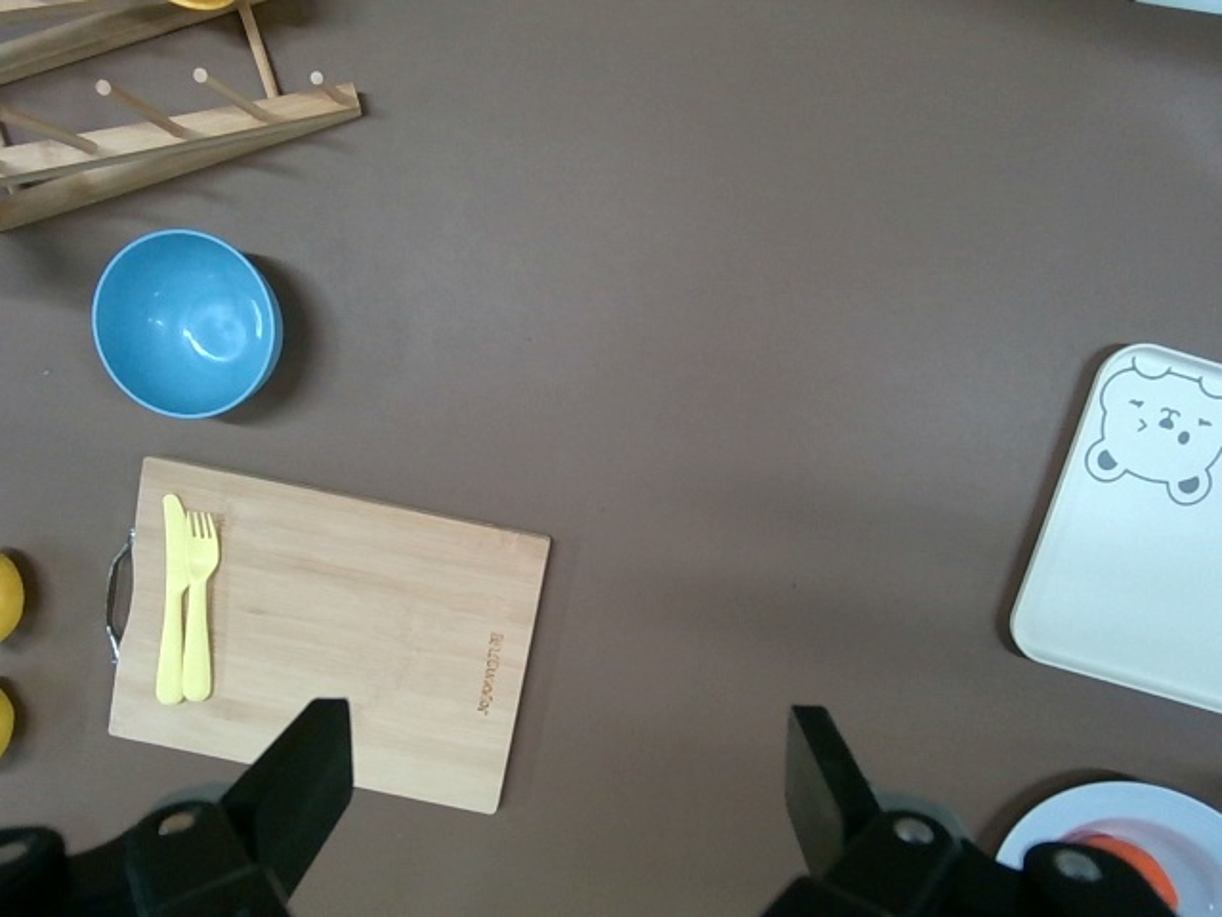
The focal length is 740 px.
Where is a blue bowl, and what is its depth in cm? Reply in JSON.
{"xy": [188, 329], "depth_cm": 57.0}
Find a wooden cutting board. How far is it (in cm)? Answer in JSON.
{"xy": [396, 610], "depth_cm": 59.5}
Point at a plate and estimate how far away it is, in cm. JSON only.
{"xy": [1177, 830], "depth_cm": 60.5}
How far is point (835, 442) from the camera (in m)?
0.590
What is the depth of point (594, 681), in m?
0.612
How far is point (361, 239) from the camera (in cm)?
57.7
